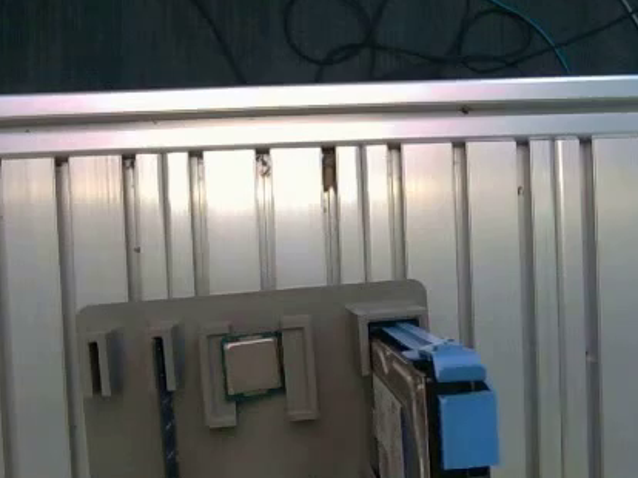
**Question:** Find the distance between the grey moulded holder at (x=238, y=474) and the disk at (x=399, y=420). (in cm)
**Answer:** 14.1

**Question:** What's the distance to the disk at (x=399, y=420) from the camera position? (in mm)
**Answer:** 258

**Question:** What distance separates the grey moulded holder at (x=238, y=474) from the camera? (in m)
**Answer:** 0.353

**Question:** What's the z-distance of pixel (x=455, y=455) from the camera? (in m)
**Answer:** 0.210

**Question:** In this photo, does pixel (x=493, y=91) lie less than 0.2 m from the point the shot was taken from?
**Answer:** Nope.

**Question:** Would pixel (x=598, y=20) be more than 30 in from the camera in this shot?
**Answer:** Yep.

